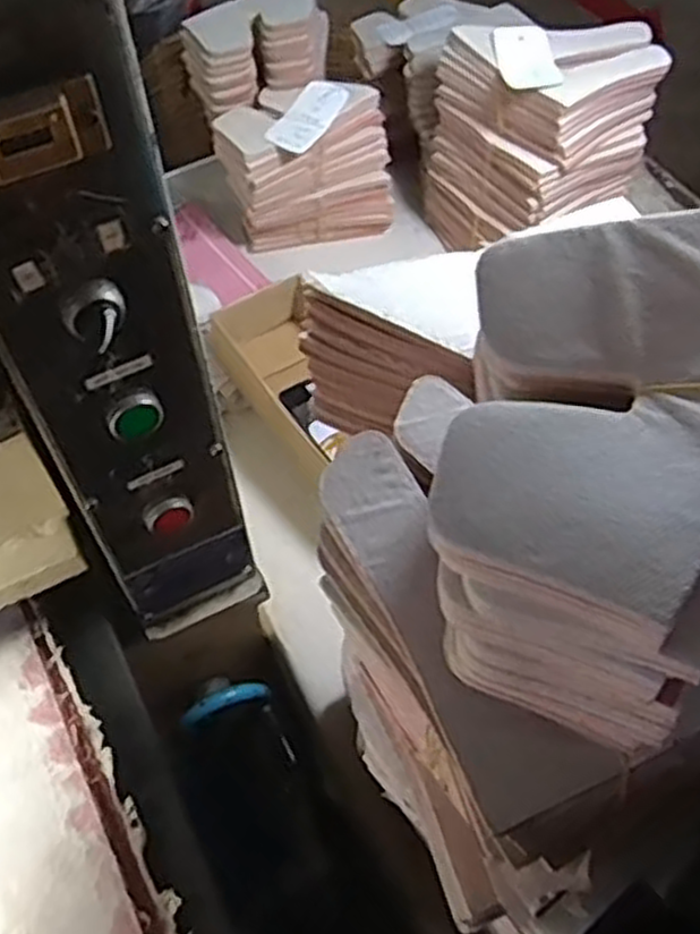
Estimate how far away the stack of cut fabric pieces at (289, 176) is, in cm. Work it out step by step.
Edges: (215, 156), (385, 131)
Actual size ≈ 19.7 cm
Size in pixels = √((385 - 215)² + (156 - 131)²) = 172 px
Focal length ≈ 860 px
Distance from the camera = focal length × actual size / size in pixels = 860 × 19.7 / 172 = 98.5 cm
